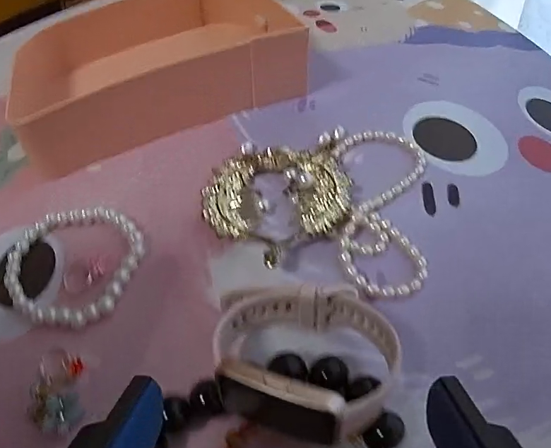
Input: how much behind pixel (x=482, y=439) is pixel (x=45, y=174)
[A] 5 centimeters
[B] 26 centimeters
[C] 9 centimeters
[D] 15 centimeters
Output: D
Input: Which has the larger depth value, pixel (x=323, y=327) or pixel (x=258, y=238)?
[A] pixel (x=323, y=327)
[B] pixel (x=258, y=238)
Output: B
Input: Which lies at a shorter distance from the camera: pixel (x=93, y=118) or pixel (x=525, y=359)?
[A] pixel (x=525, y=359)
[B] pixel (x=93, y=118)
Output: A
Input: Find the distance between pixel (x=482, y=439) and pixel (x=323, y=327).
[A] 10 centimeters
[B] 39 centimeters
[C] 78 centimeters
[D] 20 centimeters
Output: A
Input: How far does pixel (x=103, y=52) lie from the point of view of this shot?
[A] 31 centimeters
[B] 9 centimeters
[C] 16 centimeters
Output: A
Input: I'm wondering how far pixel (x=258, y=238) is from pixel (x=93, y=118).
[A] 17 centimeters
[B] 11 centimeters
Output: B
